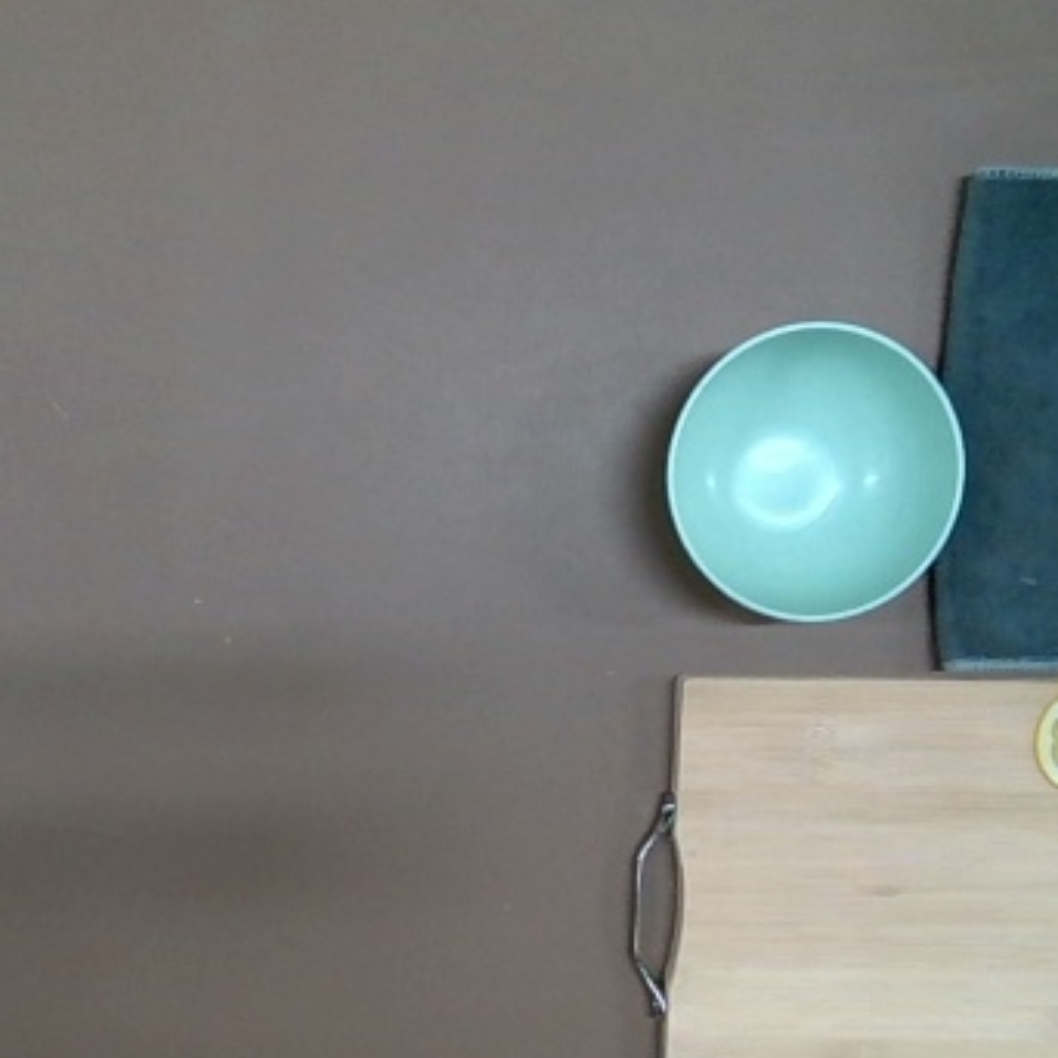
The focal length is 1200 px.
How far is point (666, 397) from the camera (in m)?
0.584
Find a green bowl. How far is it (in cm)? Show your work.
Location: (815, 453)
Opposite edges: (816, 323), (816, 620)
Apparent size = 620 - 323 = 297 px
True size ≈ 13.5 cm
Distance from the camera = focal length · true size / apparent size = 1200 · 13.5 / 297 = 54.5 cm
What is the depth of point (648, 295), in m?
0.579
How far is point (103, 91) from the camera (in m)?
0.574
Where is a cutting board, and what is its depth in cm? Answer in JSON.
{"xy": [911, 941], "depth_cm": 60.0}
